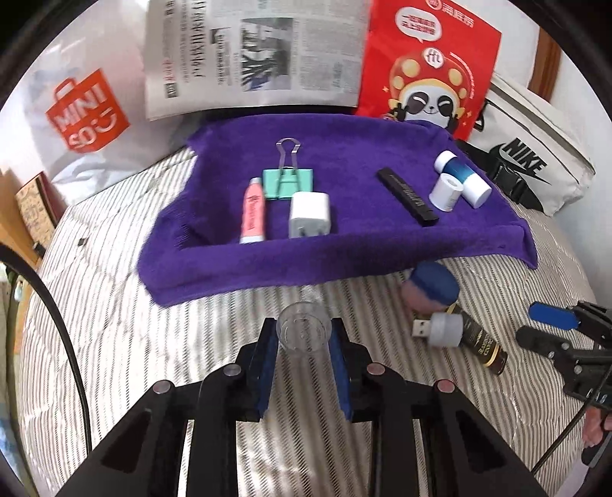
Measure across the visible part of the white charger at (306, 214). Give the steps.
Physical size ≈ 2.8 cm
Endpoints: (289, 215), (330, 214)
Apparent size = sqrt((330 - 289)^2 + (215 - 214)^2) = 41 px
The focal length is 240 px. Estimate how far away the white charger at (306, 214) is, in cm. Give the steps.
Depth = focal length * physical size / apparent size = 240 * 2.8 / 41 = 16.4 cm
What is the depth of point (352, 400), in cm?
6.7
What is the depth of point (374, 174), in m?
0.235
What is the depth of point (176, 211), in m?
0.133
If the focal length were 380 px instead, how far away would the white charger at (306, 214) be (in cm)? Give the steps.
Depth = focal length * physical size / apparent size = 380 * 2.8 / 41 = 26.0 cm
